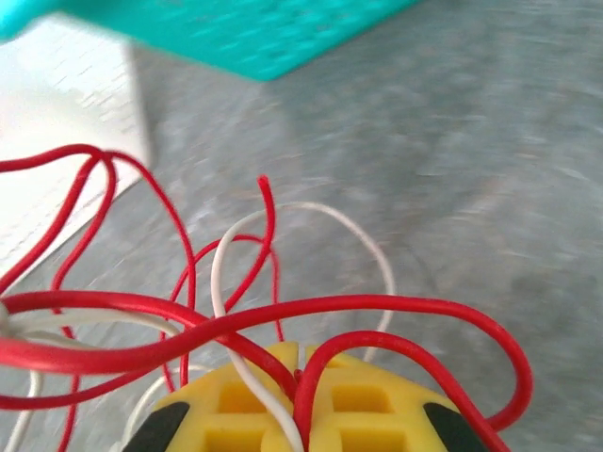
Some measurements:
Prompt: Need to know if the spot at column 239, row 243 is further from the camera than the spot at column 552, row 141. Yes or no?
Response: Yes.

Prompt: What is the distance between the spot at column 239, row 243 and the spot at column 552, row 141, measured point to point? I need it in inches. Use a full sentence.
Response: The distance separating the spot at column 239, row 243 and the spot at column 552, row 141 is roughly 5.2 inches.

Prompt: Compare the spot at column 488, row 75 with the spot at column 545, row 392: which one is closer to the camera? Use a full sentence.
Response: Looking at the spot at column 488, row 75 and the spot at column 545, row 392, what sits nearer the lens is the spot at column 545, row 392.

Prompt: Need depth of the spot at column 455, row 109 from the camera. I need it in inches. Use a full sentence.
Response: The image puts the spot at column 455, row 109 at a depth of 5.3 inches.

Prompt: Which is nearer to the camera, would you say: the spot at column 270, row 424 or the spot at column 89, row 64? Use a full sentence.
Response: In the comparison between the spot at column 270, row 424 and the spot at column 89, row 64, the closer to the camera is the spot at column 270, row 424.

